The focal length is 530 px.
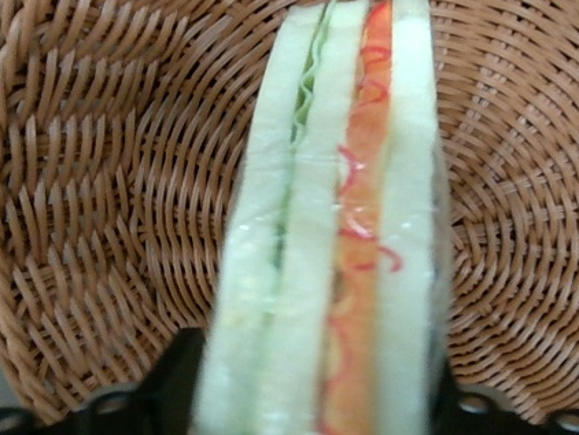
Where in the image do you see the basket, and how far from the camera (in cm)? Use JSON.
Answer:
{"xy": [567, 188], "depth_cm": 18.7}

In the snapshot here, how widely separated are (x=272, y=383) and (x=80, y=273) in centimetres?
12.5

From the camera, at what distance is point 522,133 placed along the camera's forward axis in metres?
0.184

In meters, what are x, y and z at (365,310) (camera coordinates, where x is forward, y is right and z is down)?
(0.116, 0.017, 0.020)

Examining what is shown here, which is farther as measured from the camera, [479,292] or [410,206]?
[479,292]

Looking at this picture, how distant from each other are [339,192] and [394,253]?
0.064ft

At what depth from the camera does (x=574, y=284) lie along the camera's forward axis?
7.79 inches

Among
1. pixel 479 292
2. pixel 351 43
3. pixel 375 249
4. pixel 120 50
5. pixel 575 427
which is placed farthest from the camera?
pixel 479 292

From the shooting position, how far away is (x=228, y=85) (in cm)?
19.9

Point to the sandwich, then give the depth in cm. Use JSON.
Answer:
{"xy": [335, 298], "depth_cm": 11.7}

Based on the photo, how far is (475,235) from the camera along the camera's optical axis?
19.9 cm

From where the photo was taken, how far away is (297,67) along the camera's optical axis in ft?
0.486

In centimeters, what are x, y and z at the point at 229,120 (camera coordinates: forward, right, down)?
(20.2, -2.2, -3.7)

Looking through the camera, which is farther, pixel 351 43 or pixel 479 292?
pixel 479 292

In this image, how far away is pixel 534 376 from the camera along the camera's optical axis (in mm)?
212

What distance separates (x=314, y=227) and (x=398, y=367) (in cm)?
3.6

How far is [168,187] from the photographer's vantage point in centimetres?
21.7

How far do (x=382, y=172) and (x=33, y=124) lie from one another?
0.120 metres

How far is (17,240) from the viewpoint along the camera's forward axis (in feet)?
0.636
